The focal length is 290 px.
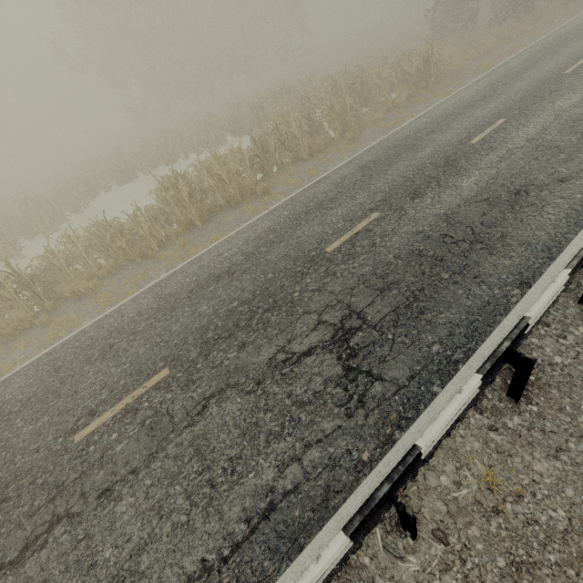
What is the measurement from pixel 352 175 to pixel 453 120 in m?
4.37

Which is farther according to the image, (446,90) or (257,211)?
(446,90)

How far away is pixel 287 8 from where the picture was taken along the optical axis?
112 ft

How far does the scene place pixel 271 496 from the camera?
11.4 ft

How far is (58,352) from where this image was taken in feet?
23.0

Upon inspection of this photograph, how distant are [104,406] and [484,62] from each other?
71.3 feet

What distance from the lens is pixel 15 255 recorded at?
49.3 feet

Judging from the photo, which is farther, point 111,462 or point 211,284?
point 211,284

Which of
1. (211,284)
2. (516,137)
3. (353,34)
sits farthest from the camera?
(353,34)

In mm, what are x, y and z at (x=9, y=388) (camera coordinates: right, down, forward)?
(-6317, 2174, 6531)

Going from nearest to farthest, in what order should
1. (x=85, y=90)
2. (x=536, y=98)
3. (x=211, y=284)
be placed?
(x=211, y=284) → (x=536, y=98) → (x=85, y=90)

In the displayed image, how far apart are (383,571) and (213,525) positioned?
1.90m

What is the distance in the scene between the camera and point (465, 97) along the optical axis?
38.4 feet

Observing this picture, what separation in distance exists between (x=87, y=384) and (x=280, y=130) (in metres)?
11.3

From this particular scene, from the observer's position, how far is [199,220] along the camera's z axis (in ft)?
34.7

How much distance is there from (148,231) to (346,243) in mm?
6809

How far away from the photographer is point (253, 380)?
15.4 feet

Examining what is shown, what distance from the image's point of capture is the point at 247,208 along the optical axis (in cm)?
1052

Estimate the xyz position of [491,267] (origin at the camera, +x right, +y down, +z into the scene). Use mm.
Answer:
(3448, -416, 5027)

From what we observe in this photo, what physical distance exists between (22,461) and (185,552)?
361 cm

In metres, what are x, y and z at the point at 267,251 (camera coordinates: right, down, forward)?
(-0.61, -1.01, 7.43)

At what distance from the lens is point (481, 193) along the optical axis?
6.57 meters

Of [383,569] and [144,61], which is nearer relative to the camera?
[383,569]
